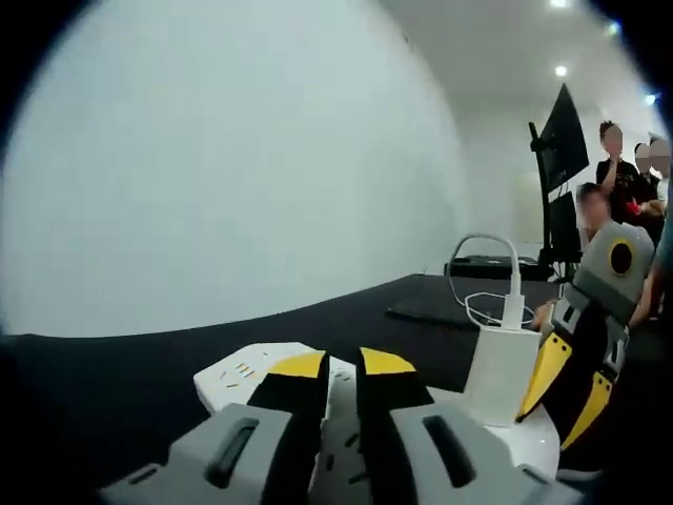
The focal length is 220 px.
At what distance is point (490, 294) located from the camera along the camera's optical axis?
0.432 m

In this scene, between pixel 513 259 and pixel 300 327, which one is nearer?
pixel 513 259

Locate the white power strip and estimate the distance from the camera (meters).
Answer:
[253,374], 0.118 meters

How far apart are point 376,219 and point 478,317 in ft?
1.240

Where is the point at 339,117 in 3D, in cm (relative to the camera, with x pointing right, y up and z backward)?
(-0.7, 32.8, -46.2)

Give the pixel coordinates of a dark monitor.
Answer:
(562, 147)

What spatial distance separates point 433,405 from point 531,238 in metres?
2.475

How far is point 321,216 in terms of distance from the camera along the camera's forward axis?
0.433m

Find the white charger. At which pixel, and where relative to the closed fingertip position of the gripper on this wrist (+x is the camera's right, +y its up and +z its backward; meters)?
(502, 374), offset (0.076, -0.005, 0.054)

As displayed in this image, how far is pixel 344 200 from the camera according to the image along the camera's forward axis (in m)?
0.486

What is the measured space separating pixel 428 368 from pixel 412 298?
27.6 cm

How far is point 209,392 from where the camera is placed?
97mm

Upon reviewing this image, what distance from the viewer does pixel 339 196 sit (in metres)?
0.471

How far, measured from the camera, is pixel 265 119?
0.317 metres

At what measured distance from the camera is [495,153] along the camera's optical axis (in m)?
1.799

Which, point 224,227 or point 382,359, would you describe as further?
point 224,227

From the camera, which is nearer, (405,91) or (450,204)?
(405,91)

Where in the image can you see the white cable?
(493, 274)

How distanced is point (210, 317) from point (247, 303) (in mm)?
65

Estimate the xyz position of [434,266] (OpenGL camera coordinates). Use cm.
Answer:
(44.9, -6.4, -100.5)

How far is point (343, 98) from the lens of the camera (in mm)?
471
